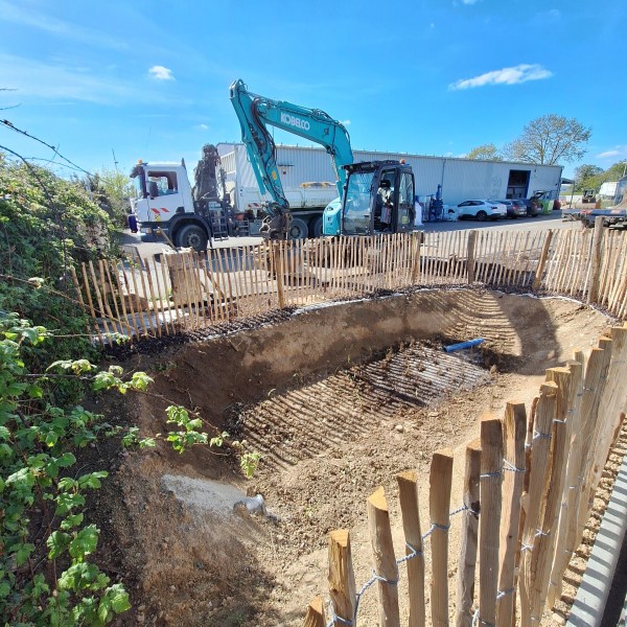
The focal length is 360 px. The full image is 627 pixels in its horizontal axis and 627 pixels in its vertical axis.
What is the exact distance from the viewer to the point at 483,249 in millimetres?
8656

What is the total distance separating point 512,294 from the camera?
26.3ft

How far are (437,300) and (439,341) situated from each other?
1.15m

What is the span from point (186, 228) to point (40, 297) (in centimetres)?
967

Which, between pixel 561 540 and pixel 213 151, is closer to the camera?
pixel 561 540

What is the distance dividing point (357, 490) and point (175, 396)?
255 centimetres

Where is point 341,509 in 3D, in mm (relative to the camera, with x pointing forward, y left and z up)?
(3723, -290, -2052)

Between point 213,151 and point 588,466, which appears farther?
point 213,151

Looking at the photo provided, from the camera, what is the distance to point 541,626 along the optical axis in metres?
1.96

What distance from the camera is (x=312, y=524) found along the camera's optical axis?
3562 mm

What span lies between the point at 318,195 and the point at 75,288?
13651 mm

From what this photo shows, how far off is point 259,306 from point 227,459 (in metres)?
2.81

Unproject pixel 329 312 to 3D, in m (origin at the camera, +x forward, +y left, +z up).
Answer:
(6.86, -0.31, 0.01)

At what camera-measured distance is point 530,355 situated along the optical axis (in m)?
6.57

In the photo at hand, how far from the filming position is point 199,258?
5535mm

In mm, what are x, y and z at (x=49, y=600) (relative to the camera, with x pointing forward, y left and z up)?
(1588, 1179, -1281)

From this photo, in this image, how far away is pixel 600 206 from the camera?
20.2 meters

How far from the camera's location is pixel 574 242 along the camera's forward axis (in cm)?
720

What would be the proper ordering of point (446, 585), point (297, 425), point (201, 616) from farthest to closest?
point (297, 425)
point (201, 616)
point (446, 585)

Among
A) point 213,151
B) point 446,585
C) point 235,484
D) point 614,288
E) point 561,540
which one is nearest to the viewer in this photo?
point 446,585

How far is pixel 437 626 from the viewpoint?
4.87 ft

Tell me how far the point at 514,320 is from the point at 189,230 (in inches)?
408

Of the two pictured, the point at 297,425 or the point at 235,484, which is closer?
the point at 235,484
